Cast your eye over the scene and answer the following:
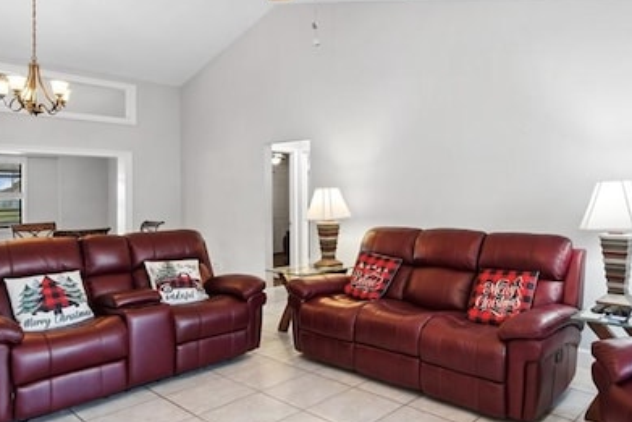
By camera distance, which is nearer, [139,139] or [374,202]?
[374,202]

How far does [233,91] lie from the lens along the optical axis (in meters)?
6.31

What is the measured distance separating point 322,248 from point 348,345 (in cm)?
131

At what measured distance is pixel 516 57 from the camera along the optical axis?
3661 mm

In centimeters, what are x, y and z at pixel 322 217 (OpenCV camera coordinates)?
(9, 5, 453)

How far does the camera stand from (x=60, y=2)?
5129mm

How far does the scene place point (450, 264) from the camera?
3536 mm

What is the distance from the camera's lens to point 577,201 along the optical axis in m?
3.42

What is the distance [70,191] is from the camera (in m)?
9.60

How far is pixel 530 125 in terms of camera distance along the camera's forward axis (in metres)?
3.61

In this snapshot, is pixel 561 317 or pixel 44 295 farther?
pixel 44 295

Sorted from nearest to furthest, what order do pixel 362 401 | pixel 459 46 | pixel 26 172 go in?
pixel 362 401 < pixel 459 46 < pixel 26 172

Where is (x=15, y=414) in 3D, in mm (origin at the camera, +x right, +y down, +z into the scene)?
(-1653, 1133, 3080)

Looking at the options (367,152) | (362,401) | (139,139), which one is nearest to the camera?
(362,401)

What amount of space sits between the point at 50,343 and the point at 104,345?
0.29 metres

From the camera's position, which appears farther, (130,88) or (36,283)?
(130,88)

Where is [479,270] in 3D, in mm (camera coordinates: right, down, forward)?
(1191, 432, 3368)

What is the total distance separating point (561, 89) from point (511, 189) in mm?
882

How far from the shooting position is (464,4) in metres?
3.92

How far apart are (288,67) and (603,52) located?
3326 millimetres

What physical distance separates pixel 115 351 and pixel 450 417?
2153mm

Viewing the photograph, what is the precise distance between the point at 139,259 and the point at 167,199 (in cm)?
329

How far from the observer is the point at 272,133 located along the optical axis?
18.7ft
